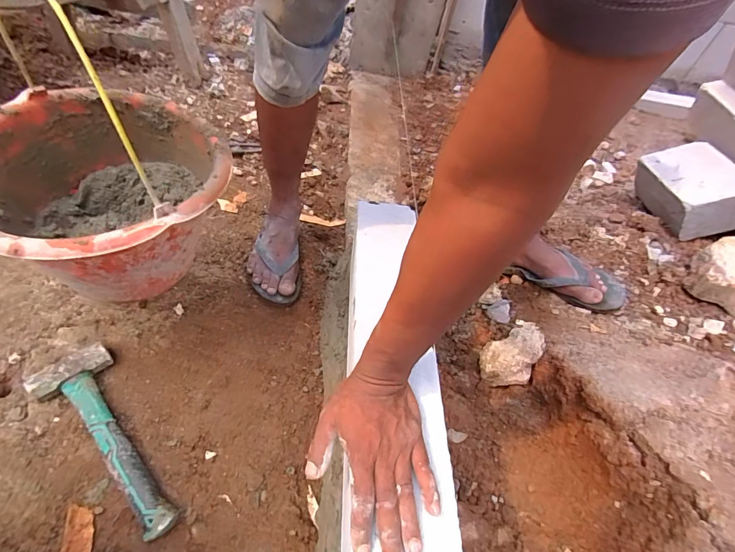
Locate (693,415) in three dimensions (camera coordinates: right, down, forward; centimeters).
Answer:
(46.5, 20.0, 57.2)

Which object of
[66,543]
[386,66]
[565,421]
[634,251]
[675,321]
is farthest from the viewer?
[386,66]

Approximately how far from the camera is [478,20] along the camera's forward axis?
60.04 inches

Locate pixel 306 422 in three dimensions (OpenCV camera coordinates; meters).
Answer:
(-0.101, 0.238, 0.619)

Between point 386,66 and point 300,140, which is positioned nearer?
point 300,140

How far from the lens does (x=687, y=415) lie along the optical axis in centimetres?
57.3

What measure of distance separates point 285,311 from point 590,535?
1.901 ft

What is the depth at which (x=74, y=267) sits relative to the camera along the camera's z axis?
42.5 centimetres

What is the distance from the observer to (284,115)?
0.637m

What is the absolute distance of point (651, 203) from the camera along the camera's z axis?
0.952 m

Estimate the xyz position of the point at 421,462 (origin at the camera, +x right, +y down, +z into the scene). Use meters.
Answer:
(0.052, 0.181, 0.375)

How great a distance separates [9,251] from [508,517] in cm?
70.5

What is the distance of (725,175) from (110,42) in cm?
204.1

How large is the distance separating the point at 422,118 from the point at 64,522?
4.489 ft

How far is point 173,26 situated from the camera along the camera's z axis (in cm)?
114.1

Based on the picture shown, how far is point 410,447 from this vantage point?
37.7cm

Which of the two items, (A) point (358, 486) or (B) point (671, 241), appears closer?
(A) point (358, 486)

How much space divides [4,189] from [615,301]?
98.8 centimetres

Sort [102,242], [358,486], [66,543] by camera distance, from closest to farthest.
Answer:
[358,486] < [102,242] < [66,543]

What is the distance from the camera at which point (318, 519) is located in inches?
20.94

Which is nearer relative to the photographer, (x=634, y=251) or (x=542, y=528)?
(x=542, y=528)

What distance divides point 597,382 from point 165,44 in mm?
1867

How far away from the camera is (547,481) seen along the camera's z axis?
23.78 inches
